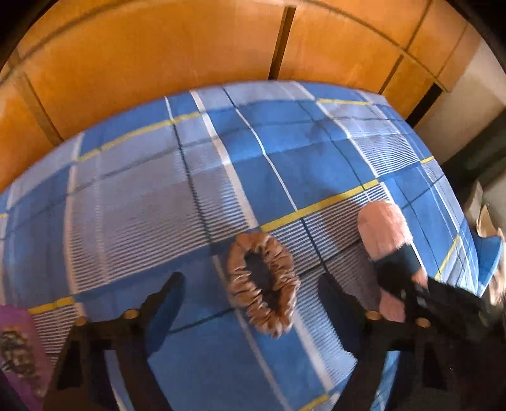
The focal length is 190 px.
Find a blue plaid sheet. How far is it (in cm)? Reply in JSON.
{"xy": [151, 193], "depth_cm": 15.6}
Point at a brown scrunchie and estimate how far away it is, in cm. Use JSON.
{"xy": [269, 321], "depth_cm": 11.5}
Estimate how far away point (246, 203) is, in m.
0.165
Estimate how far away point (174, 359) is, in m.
0.108
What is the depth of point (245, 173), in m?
0.176
